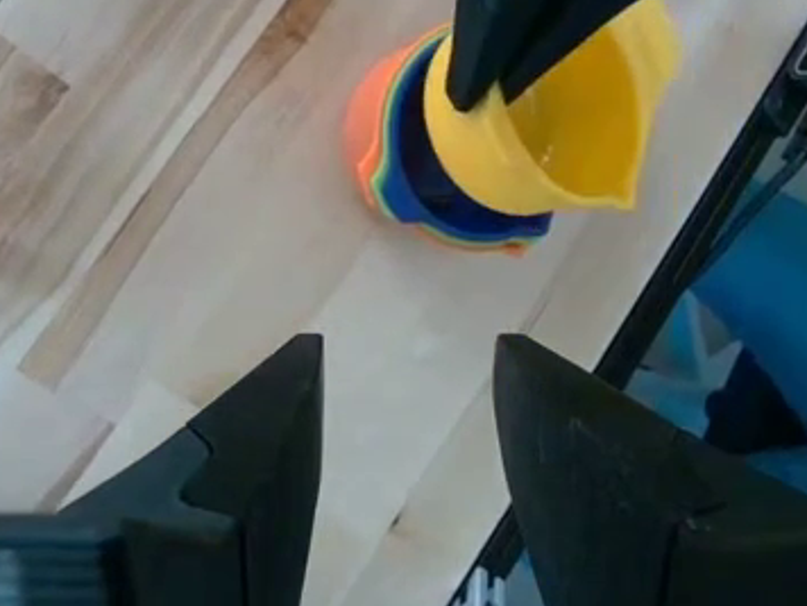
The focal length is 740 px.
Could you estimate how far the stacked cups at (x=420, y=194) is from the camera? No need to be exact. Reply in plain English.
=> The stacked cups at (x=420, y=194) sits about 10 inches away.
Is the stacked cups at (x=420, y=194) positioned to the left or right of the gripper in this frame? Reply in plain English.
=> Right, no doubt.
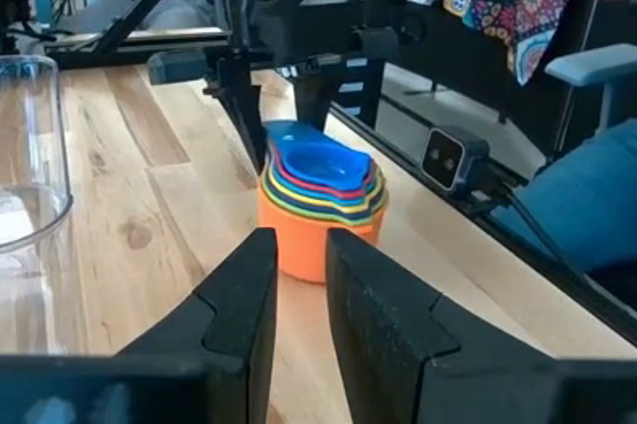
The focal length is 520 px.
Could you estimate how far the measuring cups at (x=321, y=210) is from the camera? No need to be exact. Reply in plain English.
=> The measuring cups at (x=321, y=210) sits about 12 inches away.
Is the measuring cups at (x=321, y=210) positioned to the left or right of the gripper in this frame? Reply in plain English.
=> Right, no doubt.
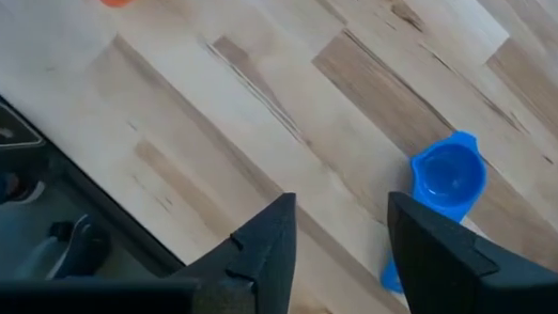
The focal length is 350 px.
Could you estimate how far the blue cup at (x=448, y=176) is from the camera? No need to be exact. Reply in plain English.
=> The blue cup at (x=448, y=176) sits about 10 inches away.
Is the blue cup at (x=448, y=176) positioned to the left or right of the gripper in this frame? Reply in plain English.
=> Right, no doubt.
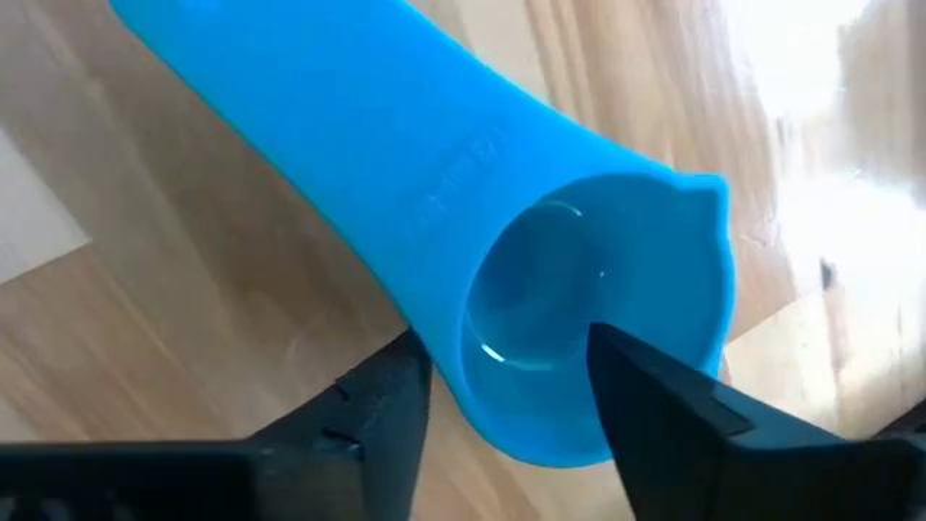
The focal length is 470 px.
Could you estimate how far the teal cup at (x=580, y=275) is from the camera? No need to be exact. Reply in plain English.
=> The teal cup at (x=580, y=275) sits about 5 inches away.
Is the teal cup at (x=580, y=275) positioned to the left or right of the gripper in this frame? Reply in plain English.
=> Right, no doubt.
